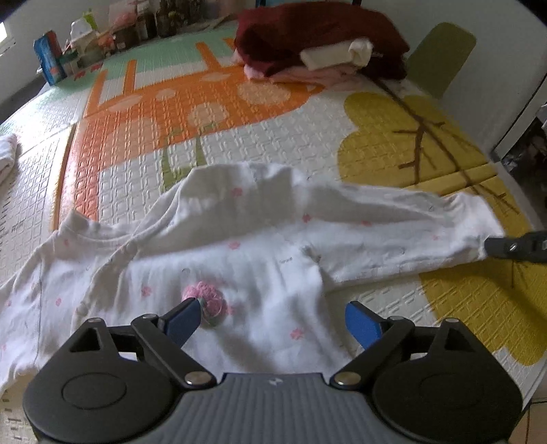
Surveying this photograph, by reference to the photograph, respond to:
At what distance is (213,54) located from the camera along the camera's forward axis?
0.384 meters

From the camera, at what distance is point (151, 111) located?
0.273 metres

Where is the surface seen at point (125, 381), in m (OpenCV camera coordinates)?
(-0.038, 0.036, 0.051)

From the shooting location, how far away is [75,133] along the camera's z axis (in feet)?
0.844

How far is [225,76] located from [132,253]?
0.987 feet

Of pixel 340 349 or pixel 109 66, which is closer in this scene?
pixel 340 349

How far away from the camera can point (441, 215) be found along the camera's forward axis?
216mm

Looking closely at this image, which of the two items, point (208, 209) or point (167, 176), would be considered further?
point (167, 176)

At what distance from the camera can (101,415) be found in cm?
3.7

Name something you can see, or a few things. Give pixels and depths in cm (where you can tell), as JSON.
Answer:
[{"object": "blue box", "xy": [49, 56]}, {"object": "quilted play mat", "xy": [273, 143], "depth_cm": 25.2}]

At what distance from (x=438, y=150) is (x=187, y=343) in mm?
362

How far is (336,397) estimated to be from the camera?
5.1 centimetres

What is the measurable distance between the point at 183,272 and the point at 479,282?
0.902 feet

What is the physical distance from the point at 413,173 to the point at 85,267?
1.118 ft

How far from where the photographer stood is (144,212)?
208mm

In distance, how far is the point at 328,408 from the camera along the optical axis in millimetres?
48

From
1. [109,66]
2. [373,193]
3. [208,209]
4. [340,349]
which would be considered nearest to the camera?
[340,349]

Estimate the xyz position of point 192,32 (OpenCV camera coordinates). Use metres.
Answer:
(-0.207, -0.532, 0.460)
